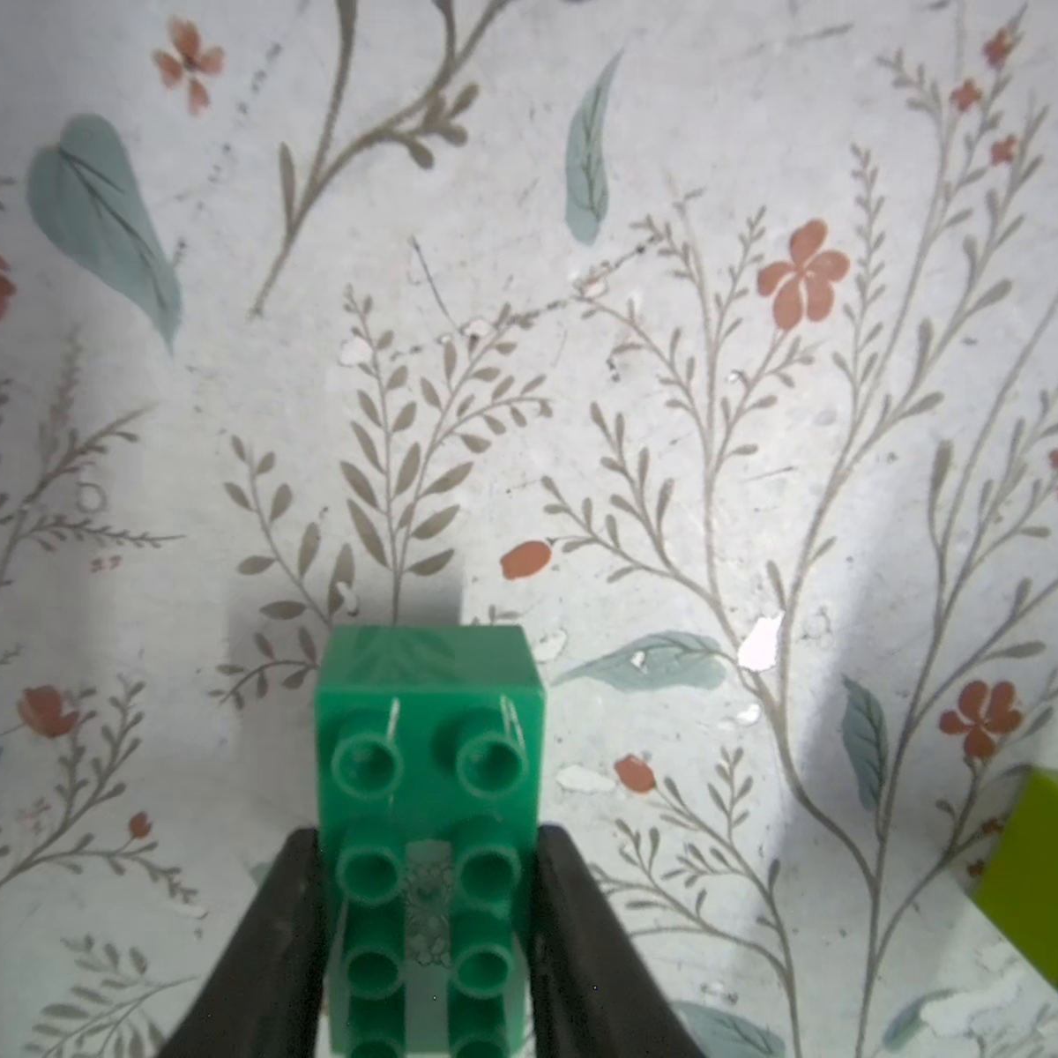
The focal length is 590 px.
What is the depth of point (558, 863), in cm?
8.2
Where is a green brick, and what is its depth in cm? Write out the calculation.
Location: (427, 703)
Opposite edges: (320, 841), (535, 841)
Span in the image = 535 - 320 = 215 px
True span ≈ 2.9 cm
Distance = focal length * true span / span in the image = 590 * 2.9 / 215 = 8.0 cm
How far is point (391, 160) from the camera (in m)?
0.087
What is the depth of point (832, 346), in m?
0.092
